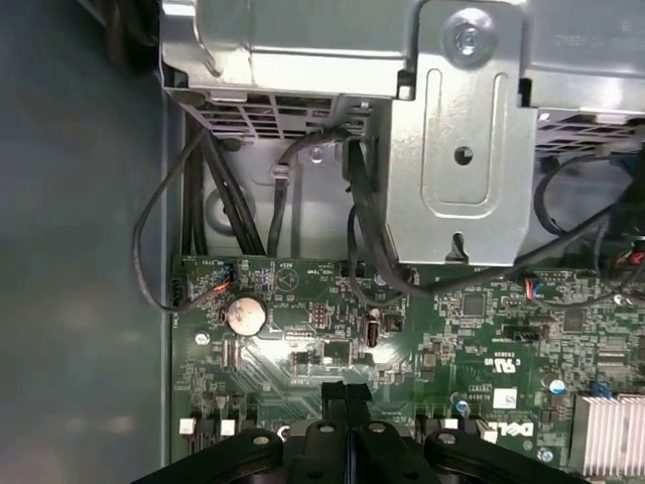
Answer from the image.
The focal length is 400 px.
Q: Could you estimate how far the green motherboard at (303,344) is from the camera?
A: 21.9 centimeters
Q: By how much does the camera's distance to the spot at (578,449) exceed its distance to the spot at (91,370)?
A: 8.8 centimeters
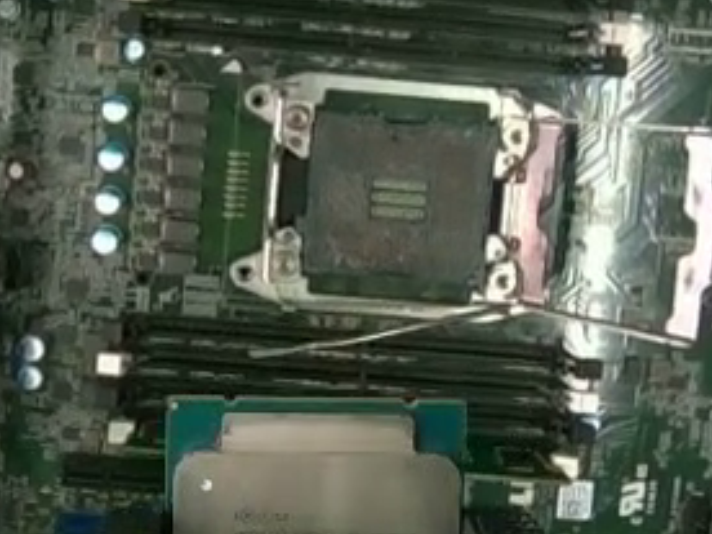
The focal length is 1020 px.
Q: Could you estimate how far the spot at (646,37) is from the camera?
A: 33.9 centimeters
